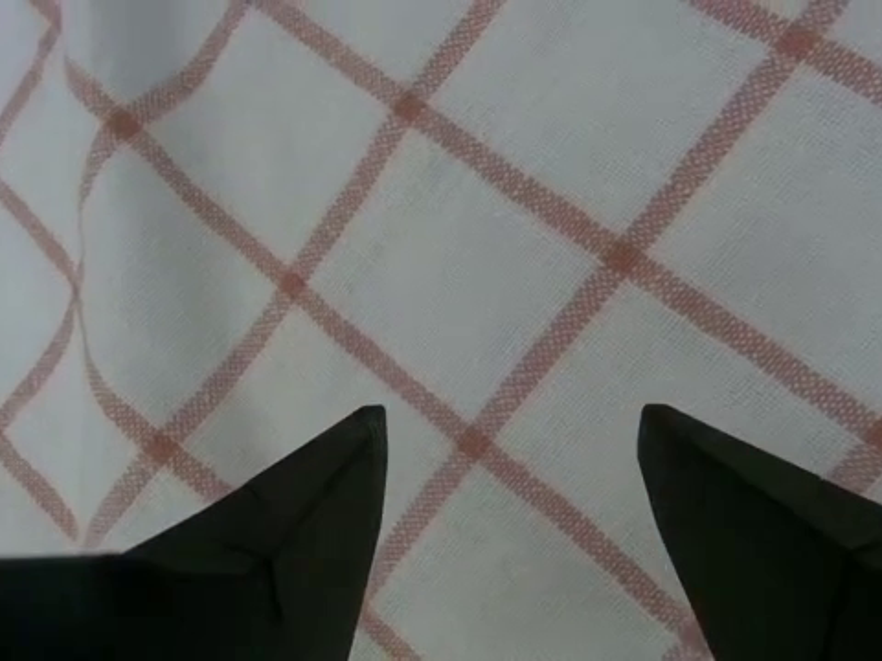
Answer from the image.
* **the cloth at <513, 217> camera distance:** 15.0 centimetres
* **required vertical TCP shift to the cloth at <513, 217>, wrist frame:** Up: 3.0 centimetres
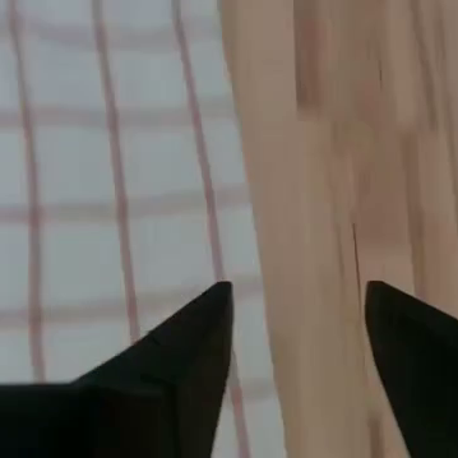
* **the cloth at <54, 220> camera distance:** 26.8 centimetres
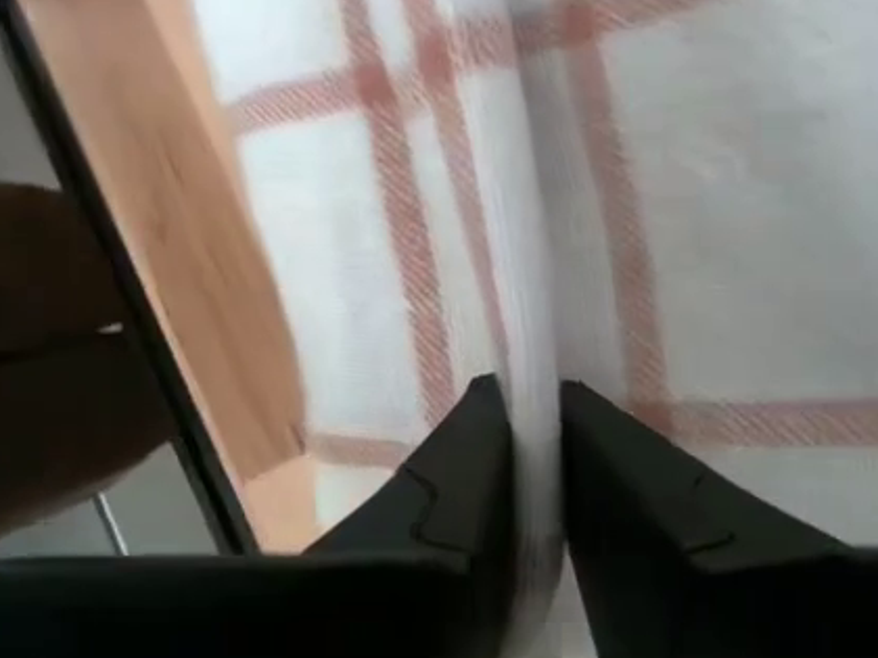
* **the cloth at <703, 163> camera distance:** 9.9 centimetres
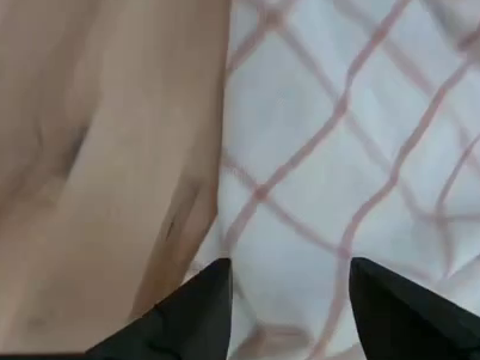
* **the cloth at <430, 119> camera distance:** 26.5 centimetres
